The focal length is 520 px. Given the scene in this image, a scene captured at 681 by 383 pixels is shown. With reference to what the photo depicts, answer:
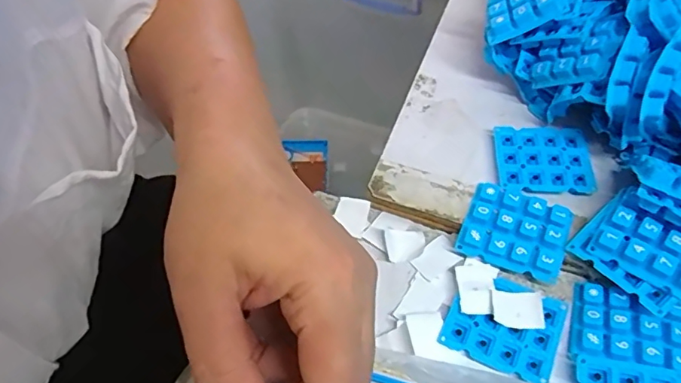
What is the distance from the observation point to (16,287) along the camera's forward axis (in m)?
0.21

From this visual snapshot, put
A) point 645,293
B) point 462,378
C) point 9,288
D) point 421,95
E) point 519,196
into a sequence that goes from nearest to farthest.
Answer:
point 9,288 → point 462,378 → point 645,293 → point 519,196 → point 421,95

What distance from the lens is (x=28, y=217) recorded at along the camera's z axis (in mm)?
217

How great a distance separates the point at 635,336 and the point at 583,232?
0.06 metres

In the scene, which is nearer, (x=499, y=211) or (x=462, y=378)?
(x=462, y=378)

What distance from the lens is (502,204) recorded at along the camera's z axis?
30.8cm

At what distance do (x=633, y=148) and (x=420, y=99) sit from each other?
14.1cm

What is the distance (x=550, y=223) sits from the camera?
0.30 metres

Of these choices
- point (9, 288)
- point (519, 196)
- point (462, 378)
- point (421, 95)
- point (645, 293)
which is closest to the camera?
point (9, 288)

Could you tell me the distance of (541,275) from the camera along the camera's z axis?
28.9 centimetres

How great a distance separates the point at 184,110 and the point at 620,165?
268 mm

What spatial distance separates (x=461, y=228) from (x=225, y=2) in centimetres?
19.6

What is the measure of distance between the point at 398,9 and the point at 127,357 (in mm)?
823

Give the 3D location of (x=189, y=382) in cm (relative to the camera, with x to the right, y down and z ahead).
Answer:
(-7.1, 9.0, 24.4)

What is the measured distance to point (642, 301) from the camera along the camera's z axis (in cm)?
27.0

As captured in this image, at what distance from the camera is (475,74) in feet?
1.25

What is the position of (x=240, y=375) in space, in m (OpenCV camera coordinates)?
(-0.035, 0.066, 0.185)

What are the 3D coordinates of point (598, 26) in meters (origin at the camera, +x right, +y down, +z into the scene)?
(0.159, -0.101, 0.316)

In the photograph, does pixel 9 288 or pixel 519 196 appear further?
pixel 519 196

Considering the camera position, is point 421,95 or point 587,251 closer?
point 587,251

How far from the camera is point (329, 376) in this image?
174 mm

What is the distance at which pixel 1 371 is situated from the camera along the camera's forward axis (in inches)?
8.25

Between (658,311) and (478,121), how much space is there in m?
0.16
